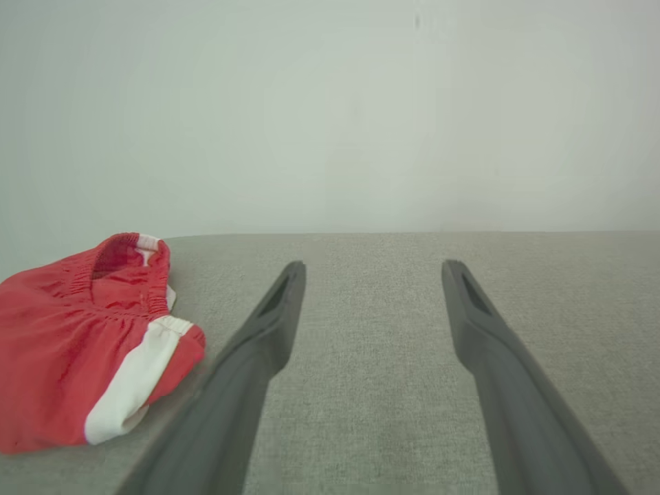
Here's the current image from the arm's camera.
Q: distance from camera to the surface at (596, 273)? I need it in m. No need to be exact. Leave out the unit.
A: 0.28
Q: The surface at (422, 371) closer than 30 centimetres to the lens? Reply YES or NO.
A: YES
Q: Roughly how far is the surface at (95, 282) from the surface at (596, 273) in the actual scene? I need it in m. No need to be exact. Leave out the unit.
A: 0.44
